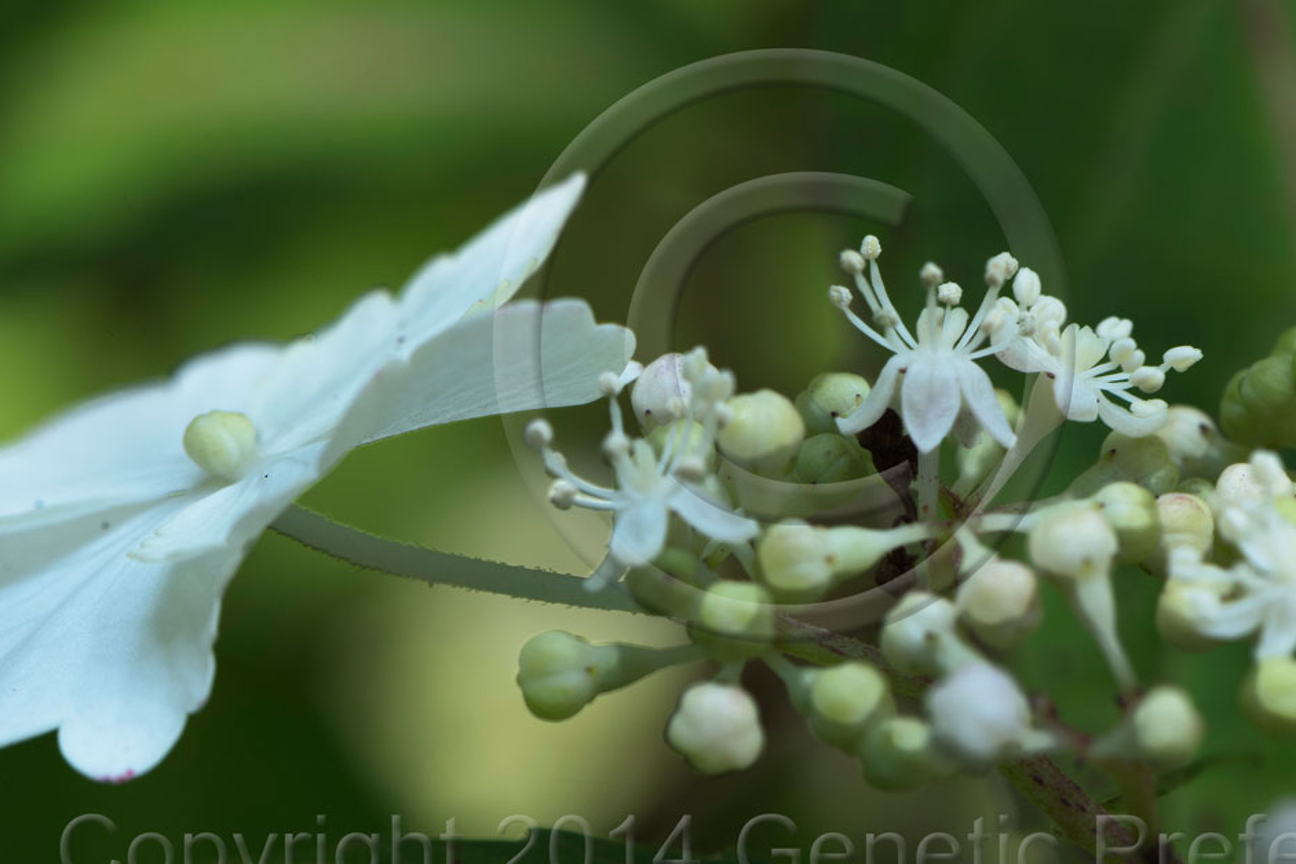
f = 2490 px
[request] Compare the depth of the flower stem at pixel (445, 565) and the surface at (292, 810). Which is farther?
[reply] the surface at (292, 810)
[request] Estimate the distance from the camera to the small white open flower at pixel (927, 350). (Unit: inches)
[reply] 2.8 in
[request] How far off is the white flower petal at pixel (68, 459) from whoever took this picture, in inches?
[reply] 3.0 in
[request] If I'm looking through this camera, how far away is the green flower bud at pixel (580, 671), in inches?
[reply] 2.6 in
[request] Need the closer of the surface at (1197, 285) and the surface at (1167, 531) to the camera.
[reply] the surface at (1167, 531)
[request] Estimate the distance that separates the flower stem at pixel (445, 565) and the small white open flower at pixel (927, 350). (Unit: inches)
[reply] 0.6 in
